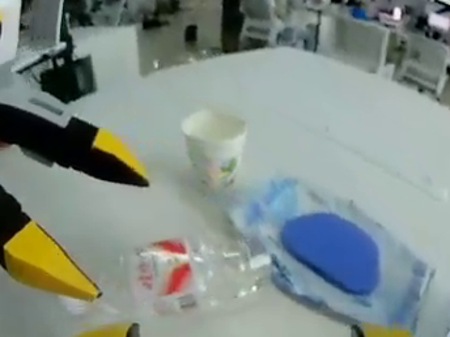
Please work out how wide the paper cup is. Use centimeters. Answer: 6.0 cm
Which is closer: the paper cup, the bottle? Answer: The bottle
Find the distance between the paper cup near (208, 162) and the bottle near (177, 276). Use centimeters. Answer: 14.0 cm
